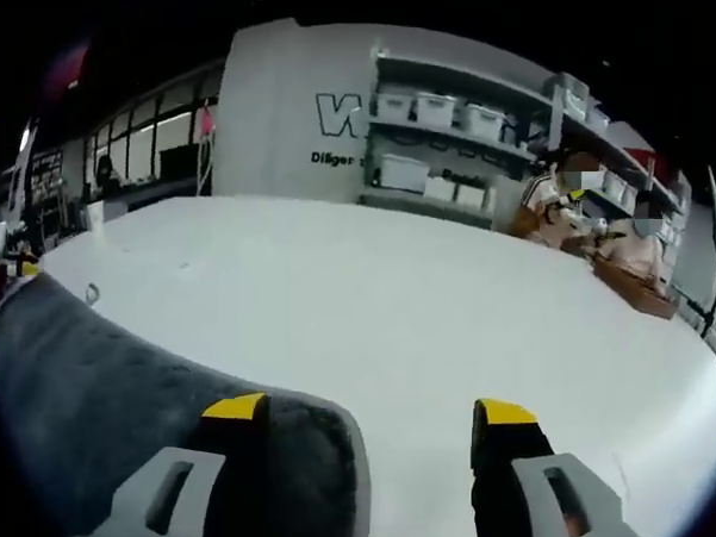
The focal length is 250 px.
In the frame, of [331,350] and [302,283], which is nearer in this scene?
[331,350]

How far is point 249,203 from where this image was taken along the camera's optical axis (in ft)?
2.40

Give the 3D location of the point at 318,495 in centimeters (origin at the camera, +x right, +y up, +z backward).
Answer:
(-2.0, -10.9, -8.4)

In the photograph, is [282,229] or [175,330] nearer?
[175,330]

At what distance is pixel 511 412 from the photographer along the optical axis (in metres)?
0.08

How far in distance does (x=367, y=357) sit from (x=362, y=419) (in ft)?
0.19

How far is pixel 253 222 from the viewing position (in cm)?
53.0

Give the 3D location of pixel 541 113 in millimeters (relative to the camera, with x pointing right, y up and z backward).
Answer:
(1723, 1530, -1587)

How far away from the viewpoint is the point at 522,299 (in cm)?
31.9

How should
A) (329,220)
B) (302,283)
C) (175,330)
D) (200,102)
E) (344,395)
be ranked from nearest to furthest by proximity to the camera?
(344,395) < (175,330) < (302,283) < (329,220) < (200,102)

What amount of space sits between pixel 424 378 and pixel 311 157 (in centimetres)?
255.0

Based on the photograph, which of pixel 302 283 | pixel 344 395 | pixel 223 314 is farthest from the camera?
pixel 302 283

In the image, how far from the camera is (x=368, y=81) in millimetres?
1984

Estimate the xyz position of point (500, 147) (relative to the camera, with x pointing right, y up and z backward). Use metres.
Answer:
(1.053, 0.930, -1.511)

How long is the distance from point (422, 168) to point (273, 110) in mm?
1636

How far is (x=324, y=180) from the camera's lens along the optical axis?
7.978 feet

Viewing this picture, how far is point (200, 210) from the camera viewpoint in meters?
0.64

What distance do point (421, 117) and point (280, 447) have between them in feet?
6.38

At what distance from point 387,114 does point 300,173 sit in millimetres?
1098

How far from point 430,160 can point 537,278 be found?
211.3 centimetres

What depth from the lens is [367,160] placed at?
2277 mm

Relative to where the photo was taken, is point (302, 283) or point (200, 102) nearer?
point (302, 283)

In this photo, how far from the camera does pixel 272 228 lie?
0.49 meters
